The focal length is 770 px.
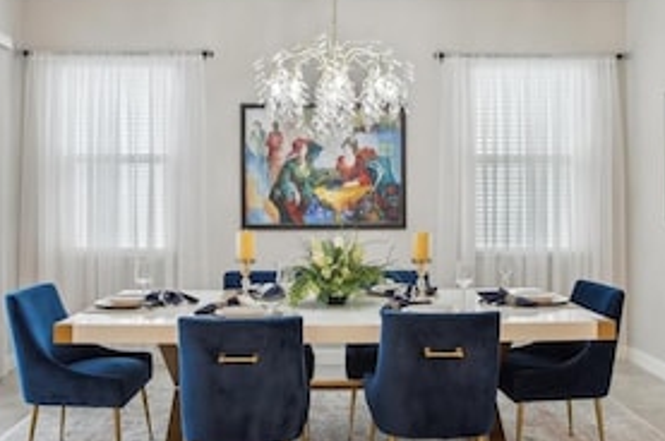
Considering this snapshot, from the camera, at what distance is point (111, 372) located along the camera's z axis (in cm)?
350

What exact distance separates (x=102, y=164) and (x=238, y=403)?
317 centimetres

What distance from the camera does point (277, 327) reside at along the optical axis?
2780 mm

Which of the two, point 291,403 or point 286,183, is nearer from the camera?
point 291,403

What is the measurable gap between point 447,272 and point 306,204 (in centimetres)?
114

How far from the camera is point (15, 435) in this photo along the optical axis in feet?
13.2

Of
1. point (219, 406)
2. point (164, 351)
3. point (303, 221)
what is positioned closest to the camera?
point (219, 406)

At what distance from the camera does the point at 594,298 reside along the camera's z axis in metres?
3.75

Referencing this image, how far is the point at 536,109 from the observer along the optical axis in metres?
5.62

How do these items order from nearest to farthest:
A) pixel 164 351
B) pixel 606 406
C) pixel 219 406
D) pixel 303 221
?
pixel 219 406, pixel 164 351, pixel 606 406, pixel 303 221

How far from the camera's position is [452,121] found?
18.3 ft

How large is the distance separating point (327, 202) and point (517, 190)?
55.2 inches

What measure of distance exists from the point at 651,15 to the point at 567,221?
5.11 feet

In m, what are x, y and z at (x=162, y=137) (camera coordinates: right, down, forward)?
(-1.23, -0.60, 5.53)

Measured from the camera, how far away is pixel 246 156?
5570 mm

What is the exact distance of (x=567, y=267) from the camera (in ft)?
18.4

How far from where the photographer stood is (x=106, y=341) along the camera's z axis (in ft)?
10.1

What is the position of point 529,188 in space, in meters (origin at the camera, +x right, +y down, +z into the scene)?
(1.46, -0.24, 5.63)

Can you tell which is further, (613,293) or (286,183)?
(286,183)

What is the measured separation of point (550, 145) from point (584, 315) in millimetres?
2628

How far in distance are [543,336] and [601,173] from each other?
293cm

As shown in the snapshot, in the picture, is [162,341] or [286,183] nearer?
[162,341]

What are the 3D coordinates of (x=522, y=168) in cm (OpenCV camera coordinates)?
(140, -38, 563)
